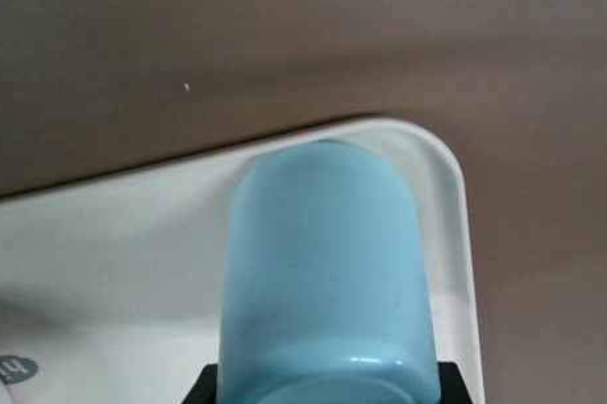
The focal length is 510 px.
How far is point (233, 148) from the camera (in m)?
0.18
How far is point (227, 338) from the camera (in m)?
0.14
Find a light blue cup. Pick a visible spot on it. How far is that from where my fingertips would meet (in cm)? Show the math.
Where the fingertips would meet: pixel (332, 385), depth ~ 16.4 cm
Light blue cup: pixel (329, 383), depth ~ 11.9 cm
Forward = object depth - fingertip depth = 11.9 - 16.4 = -4.5 cm
Right of the fingertips ~ 0.2 cm
Down from the fingertips ~ -1.7 cm
Total distance = sqrt(forward**2 + right**2 + down**2) = sqrt((-4.5)**2 + 0.2**2 + (-1.7)**2) = 4.8 cm
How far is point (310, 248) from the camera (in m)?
0.14
